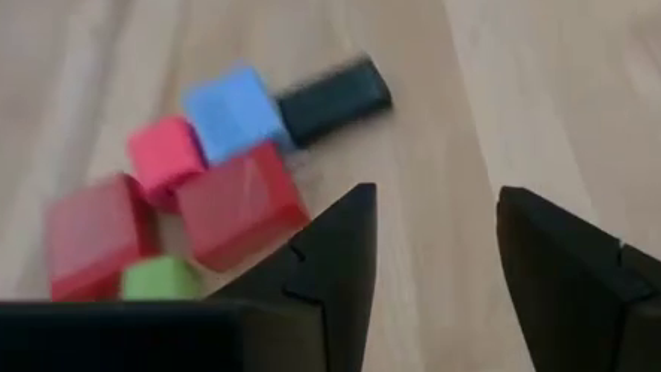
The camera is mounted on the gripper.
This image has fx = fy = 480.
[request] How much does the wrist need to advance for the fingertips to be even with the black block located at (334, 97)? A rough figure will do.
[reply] around 17 centimeters
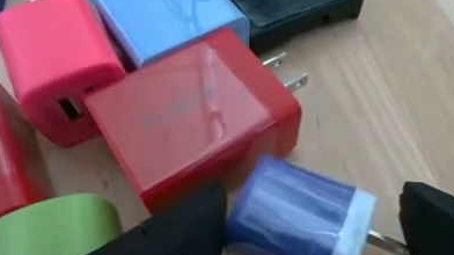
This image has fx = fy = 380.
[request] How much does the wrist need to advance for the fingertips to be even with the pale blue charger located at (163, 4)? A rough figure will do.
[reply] around 5 centimeters
